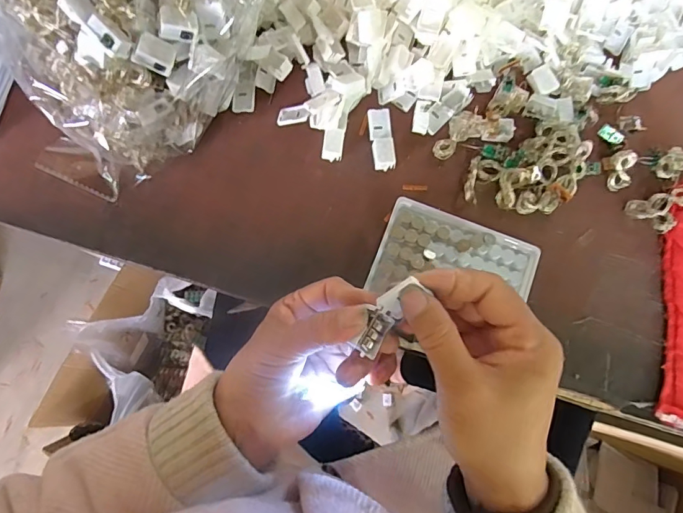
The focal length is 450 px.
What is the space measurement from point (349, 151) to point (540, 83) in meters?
0.18

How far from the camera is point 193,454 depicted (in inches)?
10.44

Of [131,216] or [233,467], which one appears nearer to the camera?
[233,467]

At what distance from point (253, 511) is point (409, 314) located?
138mm

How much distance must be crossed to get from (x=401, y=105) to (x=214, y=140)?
0.566ft

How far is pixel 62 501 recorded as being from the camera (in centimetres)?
27.4

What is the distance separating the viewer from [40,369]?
3.405 feet

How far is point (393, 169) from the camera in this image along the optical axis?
0.40m

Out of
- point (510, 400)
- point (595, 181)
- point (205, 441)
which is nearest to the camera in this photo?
point (510, 400)

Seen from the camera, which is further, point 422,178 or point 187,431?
point 422,178

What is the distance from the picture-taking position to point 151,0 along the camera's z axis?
12.57 inches

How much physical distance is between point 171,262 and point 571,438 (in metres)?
0.47

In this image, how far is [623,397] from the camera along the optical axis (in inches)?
14.28

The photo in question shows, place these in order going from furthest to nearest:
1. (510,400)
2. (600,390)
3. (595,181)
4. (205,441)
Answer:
(595,181) > (600,390) > (205,441) > (510,400)

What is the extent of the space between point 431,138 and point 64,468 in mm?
374

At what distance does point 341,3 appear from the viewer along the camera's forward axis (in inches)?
15.30

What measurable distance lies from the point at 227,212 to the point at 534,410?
0.27 metres

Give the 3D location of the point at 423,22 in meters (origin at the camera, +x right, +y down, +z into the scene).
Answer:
(0.068, -0.193, 0.369)

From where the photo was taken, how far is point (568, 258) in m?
0.39

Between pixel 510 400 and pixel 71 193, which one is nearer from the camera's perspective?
pixel 510 400

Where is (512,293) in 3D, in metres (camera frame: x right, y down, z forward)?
(0.088, 0.019, 0.231)

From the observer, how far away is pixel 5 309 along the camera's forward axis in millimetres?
1067

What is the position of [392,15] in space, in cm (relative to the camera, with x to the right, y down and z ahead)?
(4.6, -21.4, 39.6)
